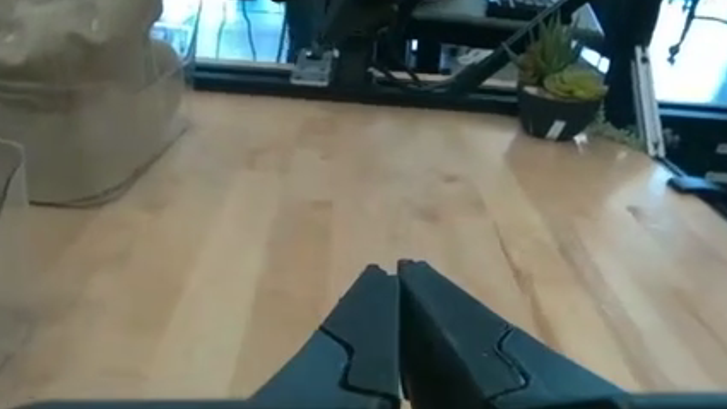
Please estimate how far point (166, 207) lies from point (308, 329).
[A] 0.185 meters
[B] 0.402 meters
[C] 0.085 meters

A

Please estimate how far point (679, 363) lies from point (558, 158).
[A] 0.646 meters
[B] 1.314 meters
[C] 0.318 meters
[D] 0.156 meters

C

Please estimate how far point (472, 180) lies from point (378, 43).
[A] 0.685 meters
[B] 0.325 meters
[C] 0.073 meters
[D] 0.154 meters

B

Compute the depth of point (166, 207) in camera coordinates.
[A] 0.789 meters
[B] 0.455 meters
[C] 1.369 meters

B

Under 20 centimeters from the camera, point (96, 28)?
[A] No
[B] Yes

A

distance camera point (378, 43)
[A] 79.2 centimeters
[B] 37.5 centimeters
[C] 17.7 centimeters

A

